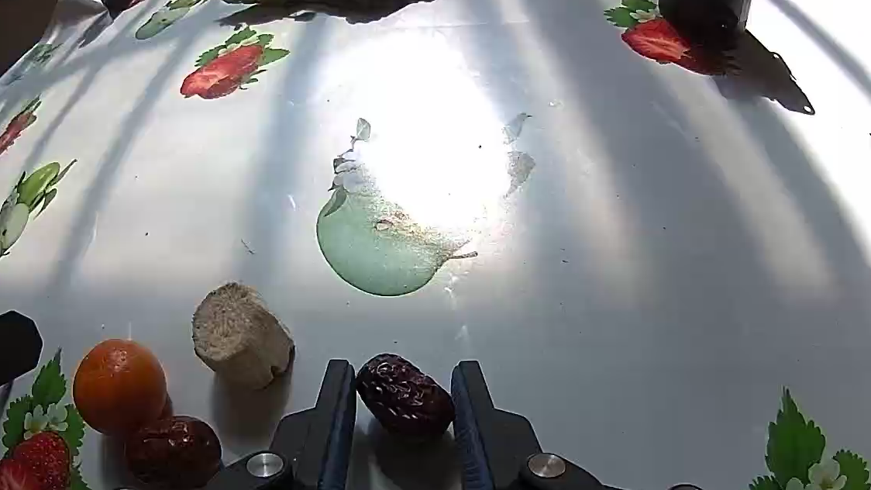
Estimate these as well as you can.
If this photo were mirrored left-to-right, would the beige cut chunk then appear to the left of the dark red date?
=> No.
Which side of the dark red date is the midpoint between the dark red date and the beige cut chunk, left or right?
=> Left.
